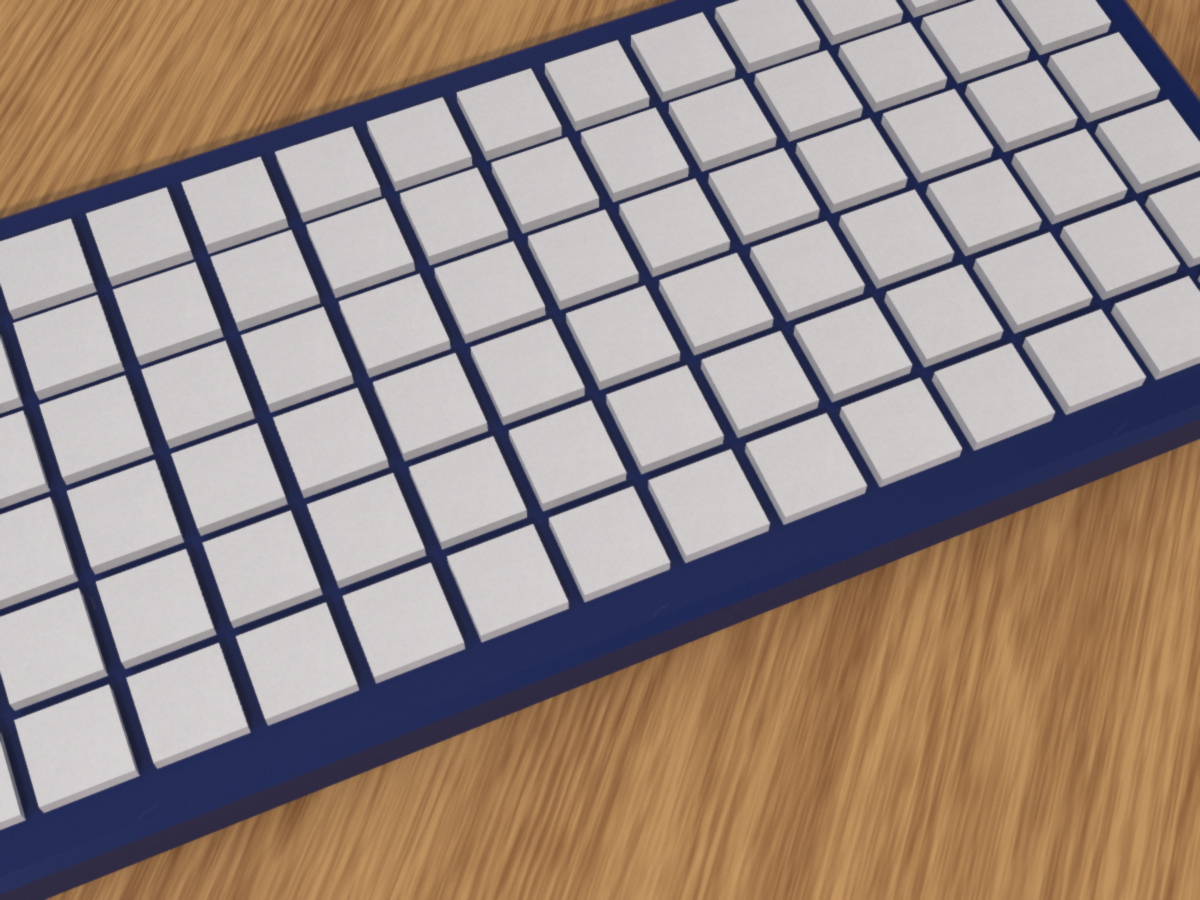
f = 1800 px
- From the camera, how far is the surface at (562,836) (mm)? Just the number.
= 304
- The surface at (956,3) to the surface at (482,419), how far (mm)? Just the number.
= 139
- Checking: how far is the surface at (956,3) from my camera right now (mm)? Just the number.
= 374
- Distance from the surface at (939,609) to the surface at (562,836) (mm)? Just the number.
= 79
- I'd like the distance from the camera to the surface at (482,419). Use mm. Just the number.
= 323
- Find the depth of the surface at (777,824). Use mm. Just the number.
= 305
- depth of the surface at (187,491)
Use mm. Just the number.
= 316
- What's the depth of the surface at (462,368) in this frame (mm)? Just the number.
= 332
